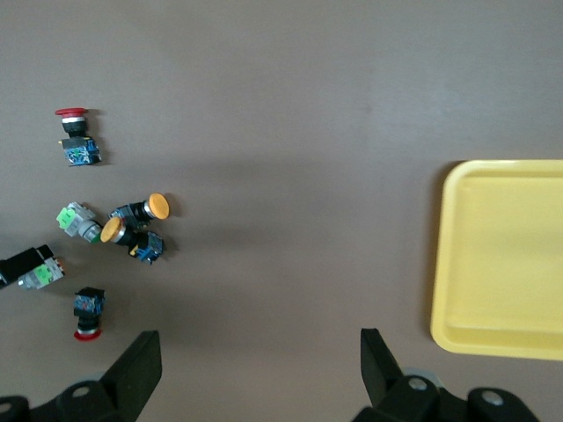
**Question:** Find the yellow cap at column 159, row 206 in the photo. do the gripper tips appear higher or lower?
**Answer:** lower

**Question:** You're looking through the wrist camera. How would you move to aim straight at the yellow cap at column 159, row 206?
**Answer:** left 6.3 inches, up 1.2 inches

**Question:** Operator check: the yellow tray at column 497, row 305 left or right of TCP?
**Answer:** right

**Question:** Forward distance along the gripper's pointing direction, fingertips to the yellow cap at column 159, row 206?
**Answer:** 12.7 inches

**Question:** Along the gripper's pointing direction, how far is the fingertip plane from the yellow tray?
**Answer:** 11.6 inches

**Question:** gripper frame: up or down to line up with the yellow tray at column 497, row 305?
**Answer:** down

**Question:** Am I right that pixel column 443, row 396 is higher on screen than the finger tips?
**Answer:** no

